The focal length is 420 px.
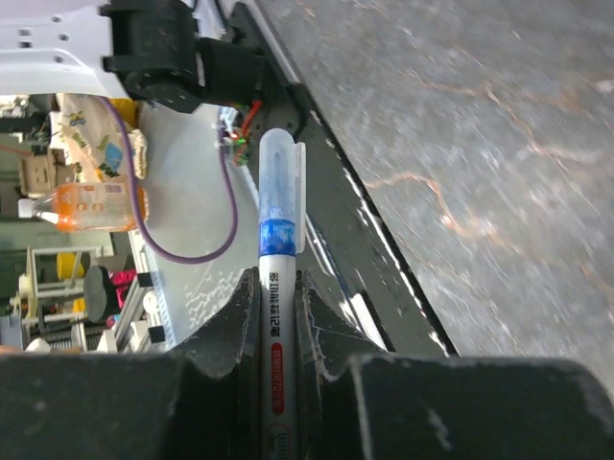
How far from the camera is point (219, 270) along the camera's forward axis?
529 millimetres

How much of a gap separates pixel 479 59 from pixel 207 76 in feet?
0.773

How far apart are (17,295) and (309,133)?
4899 millimetres

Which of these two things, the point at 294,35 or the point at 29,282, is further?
the point at 29,282

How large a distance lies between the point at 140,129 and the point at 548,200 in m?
0.738

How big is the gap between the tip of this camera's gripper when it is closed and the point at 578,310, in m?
0.162

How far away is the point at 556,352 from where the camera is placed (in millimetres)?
223

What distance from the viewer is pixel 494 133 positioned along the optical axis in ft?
0.804

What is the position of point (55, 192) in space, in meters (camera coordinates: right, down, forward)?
(-0.420, -0.063, 0.666)

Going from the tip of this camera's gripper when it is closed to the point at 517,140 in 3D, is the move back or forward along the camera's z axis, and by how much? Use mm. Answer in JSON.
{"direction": "forward", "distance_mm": 87}

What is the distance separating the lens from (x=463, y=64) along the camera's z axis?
10.19 inches

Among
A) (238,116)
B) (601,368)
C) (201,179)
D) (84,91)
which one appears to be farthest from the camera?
(201,179)

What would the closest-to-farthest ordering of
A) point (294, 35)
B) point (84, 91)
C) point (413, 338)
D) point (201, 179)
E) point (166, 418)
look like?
point (166, 418), point (413, 338), point (84, 91), point (294, 35), point (201, 179)

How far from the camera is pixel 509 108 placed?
0.238m

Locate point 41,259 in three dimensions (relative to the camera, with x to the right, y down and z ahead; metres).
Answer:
(-3.104, 0.343, 4.665)

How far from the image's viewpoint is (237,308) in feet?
0.338

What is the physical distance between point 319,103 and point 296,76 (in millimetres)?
47

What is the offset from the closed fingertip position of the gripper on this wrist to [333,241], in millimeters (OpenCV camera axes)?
(32, -8, 209)

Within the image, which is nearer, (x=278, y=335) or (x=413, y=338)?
(x=278, y=335)

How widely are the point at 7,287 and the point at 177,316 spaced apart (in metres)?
4.614

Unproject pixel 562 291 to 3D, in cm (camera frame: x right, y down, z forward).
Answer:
(13.2, 3.2, 22.0)

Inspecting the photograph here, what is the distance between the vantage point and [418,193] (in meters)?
0.289

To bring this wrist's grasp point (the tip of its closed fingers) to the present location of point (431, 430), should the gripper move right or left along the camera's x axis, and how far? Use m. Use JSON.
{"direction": "right", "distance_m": 0.019}

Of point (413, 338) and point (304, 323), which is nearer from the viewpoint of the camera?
point (304, 323)

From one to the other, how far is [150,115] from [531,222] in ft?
2.222

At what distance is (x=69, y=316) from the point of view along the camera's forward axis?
3.470m

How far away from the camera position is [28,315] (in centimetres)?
362.8
